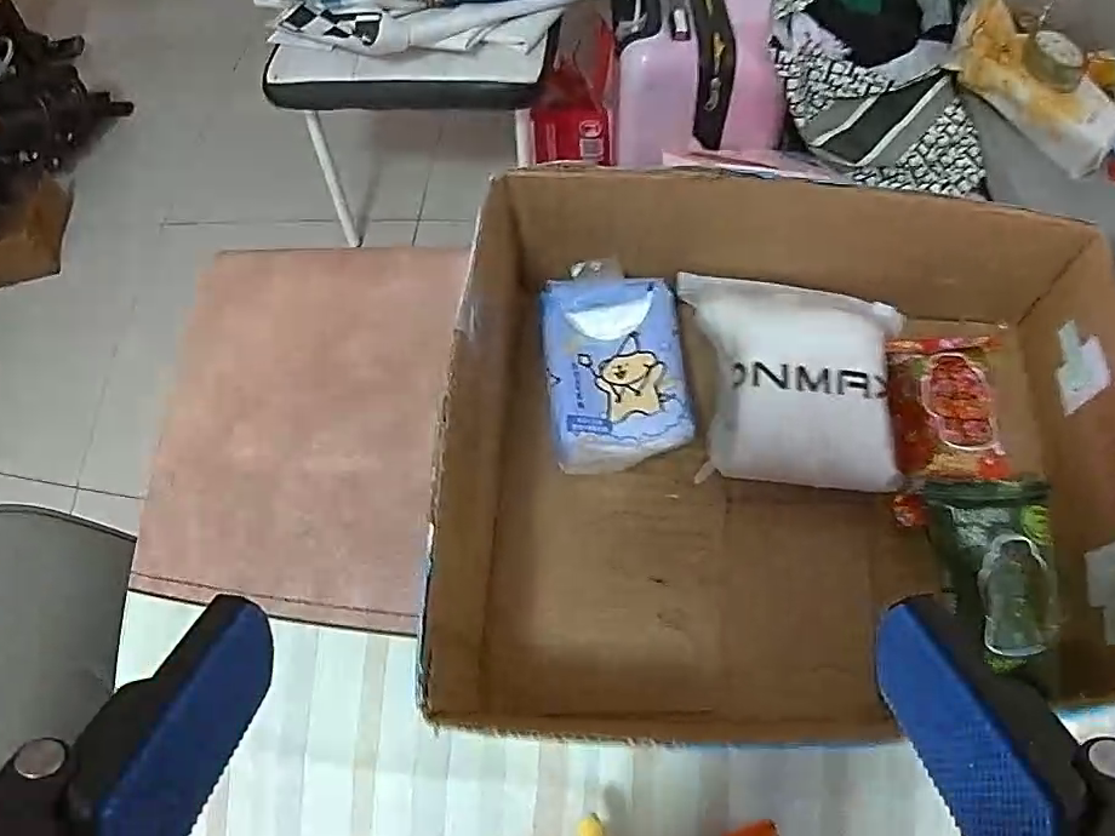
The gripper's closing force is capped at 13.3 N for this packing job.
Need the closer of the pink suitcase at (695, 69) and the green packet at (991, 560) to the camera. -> The green packet is the nearer one.
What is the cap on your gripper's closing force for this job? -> 13.3 N
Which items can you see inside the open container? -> I can see a blue pack with a cartoon on it, a white pouch with black letters, a red packet and a green packet.
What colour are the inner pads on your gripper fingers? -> The inner pads on my gripper fingers are blue.
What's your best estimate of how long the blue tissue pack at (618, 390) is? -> 4.2 inches end to end.
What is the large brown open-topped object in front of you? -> A cardboard box
